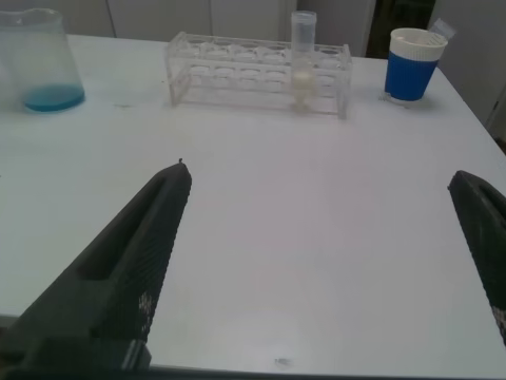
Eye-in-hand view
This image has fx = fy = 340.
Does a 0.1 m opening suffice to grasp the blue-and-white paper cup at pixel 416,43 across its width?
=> Yes
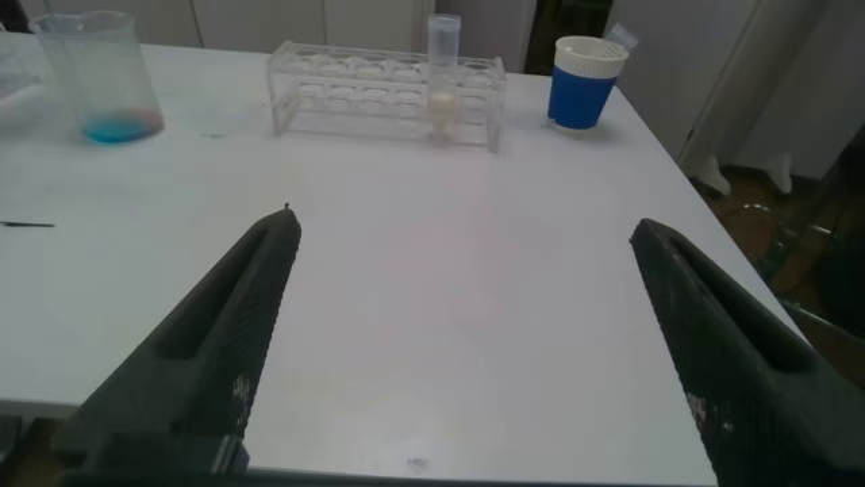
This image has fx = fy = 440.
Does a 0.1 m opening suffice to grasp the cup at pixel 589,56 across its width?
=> Yes
